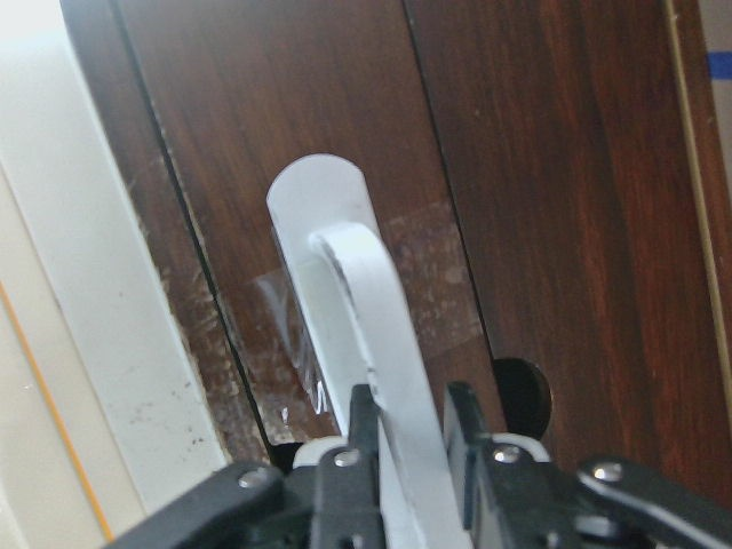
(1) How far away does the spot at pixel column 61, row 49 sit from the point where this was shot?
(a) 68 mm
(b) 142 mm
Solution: b
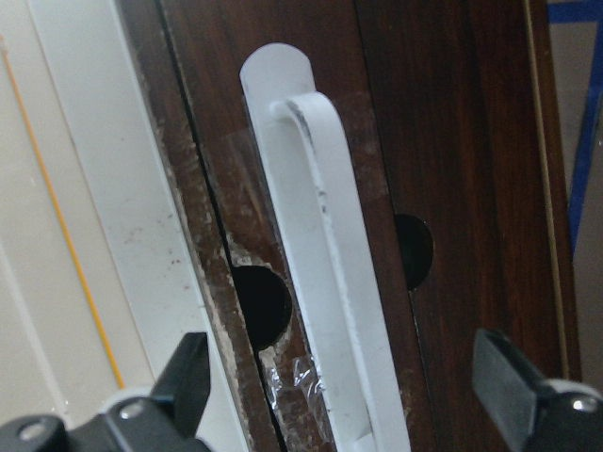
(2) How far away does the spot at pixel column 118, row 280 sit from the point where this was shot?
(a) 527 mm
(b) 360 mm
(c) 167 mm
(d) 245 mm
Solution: c
